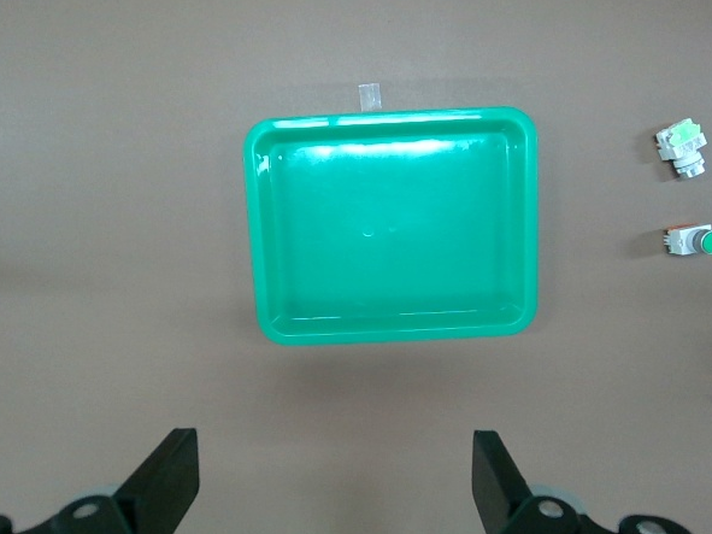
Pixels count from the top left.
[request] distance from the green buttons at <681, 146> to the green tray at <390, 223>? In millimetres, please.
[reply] about 348 mm
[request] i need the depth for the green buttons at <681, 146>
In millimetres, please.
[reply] about 528 mm
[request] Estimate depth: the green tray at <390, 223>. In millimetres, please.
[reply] about 563 mm
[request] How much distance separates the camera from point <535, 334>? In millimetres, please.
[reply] about 585 mm
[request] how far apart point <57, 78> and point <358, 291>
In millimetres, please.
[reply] about 432 mm
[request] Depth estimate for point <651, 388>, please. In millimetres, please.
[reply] about 594 mm
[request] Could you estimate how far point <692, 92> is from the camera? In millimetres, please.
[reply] about 527 mm
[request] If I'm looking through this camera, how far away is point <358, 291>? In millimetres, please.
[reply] about 580 mm
